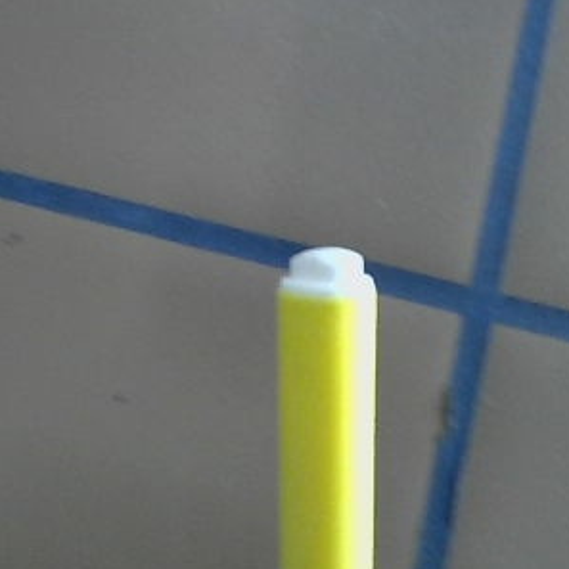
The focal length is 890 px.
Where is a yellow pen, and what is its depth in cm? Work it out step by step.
Position in the image: (326, 294)
Edge pixels: (280, 466), (372, 466)
Apparent size = 372 - 280 = 92 px
Physical size ~ 1.3 cm
Distance from the camera = focal length * physical size / apparent size = 890 * 1.3 / 92 = 12.6 cm
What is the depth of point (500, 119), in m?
0.31
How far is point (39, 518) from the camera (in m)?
0.29
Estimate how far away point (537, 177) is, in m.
0.30
